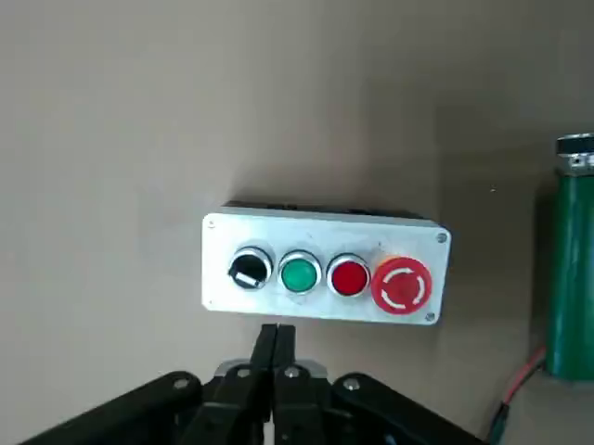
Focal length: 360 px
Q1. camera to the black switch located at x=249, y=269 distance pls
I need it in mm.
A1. About 238 mm.

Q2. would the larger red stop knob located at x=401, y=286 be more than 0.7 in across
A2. Yes.

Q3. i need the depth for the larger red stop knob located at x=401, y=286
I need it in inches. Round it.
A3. About 9 in.

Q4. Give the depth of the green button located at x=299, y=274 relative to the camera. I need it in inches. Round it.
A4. About 9 in.

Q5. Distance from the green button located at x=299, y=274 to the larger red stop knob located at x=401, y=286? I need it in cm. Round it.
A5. About 7 cm.

